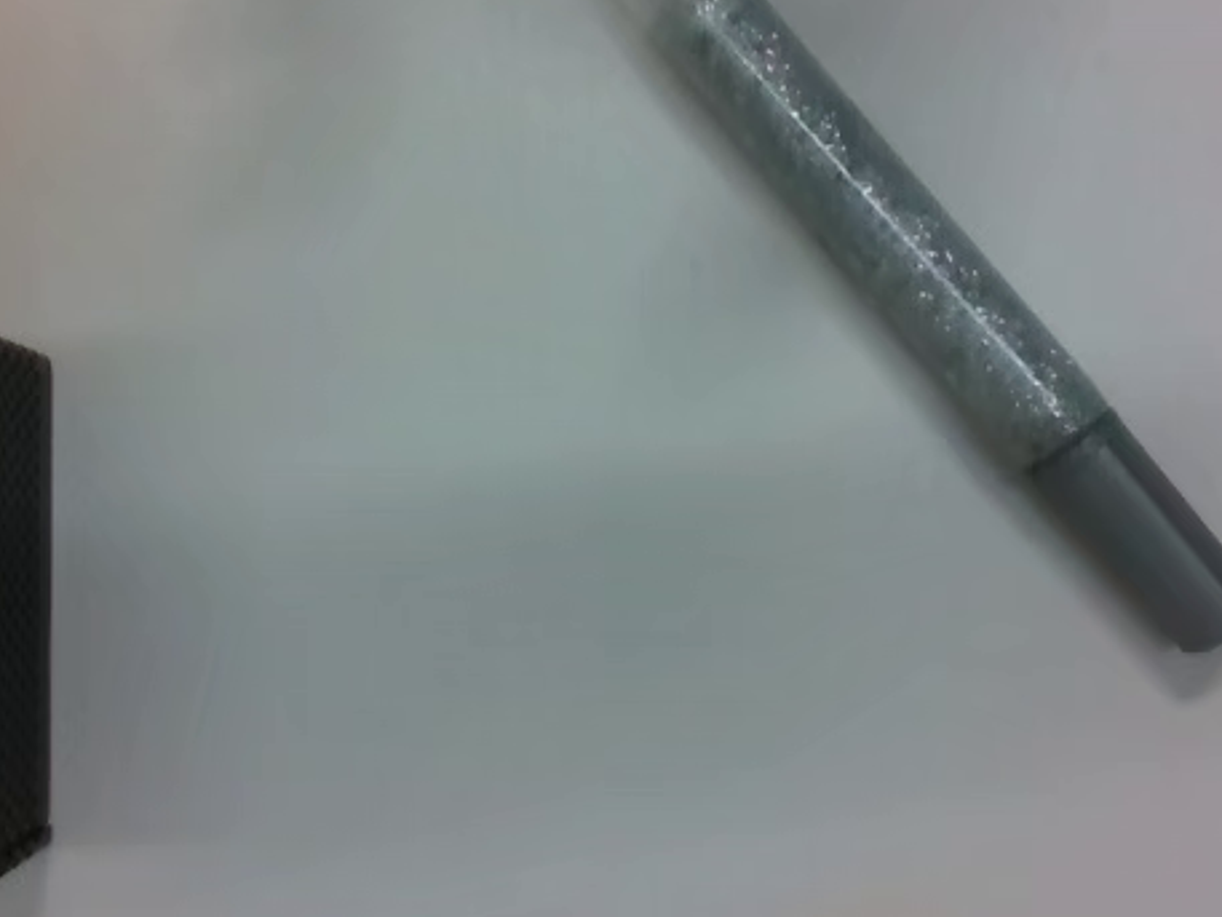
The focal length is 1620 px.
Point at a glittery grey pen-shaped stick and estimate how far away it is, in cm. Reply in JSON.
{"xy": [955, 308], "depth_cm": 22.1}
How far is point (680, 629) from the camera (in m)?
0.23
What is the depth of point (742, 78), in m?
0.23
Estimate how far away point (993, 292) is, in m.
0.22
